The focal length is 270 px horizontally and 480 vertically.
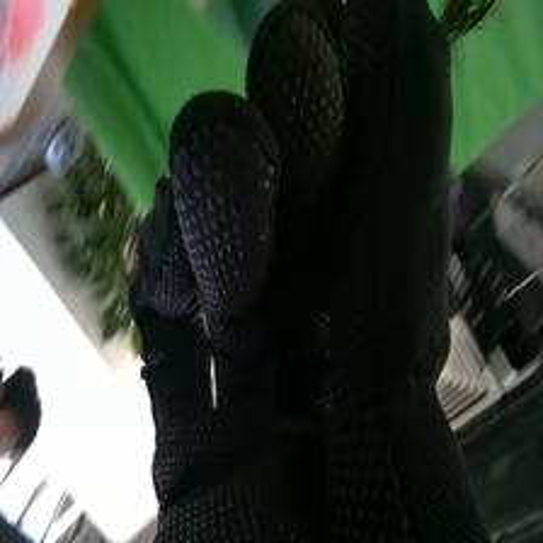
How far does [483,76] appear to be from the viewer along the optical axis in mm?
1321

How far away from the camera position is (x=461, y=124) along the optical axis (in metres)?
1.399

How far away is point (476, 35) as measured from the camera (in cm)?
124.7

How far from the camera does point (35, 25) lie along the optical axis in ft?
0.886

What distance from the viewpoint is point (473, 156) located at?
146.9 cm

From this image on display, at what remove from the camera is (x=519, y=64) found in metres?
1.327

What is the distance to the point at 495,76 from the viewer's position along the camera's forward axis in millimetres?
1328

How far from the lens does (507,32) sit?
1.265m

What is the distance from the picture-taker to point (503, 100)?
137.8 centimetres
